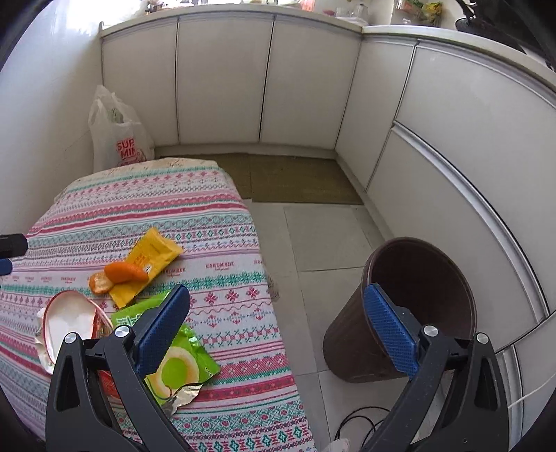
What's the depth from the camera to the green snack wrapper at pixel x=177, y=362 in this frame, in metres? Somewhere near 0.185 m.
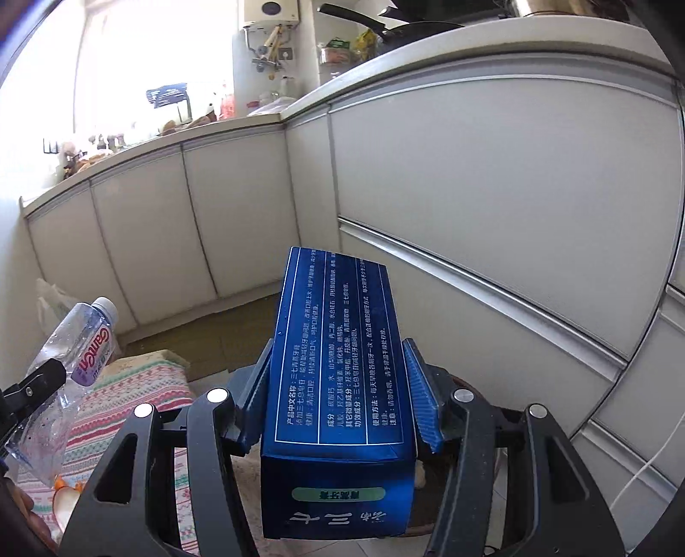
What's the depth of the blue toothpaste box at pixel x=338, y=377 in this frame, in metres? Somewhere near 0.097 m.
